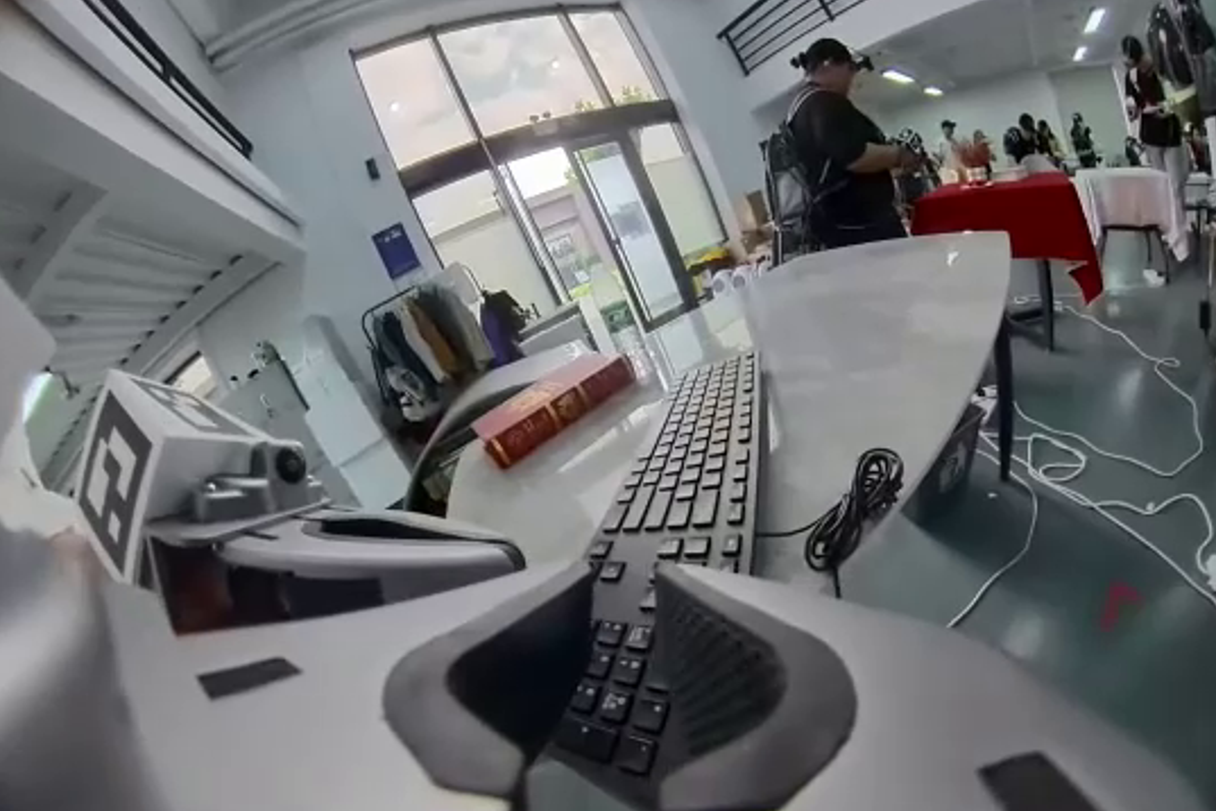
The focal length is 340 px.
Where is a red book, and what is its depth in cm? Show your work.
Position in the image: (583, 383)
Endpoints: (485, 449), (624, 356)
Size in pixels = sqrt((624 - 485)^2 + (449 - 356)^2) = 167 px
True size ≈ 27.1 cm
Depth = focal length * true size / size in pixels = 340 * 27.1 / 167 = 55.2 cm
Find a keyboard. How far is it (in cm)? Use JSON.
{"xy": [684, 504], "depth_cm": 24.0}
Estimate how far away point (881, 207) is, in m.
1.012
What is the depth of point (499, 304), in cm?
293.2
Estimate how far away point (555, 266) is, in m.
3.636
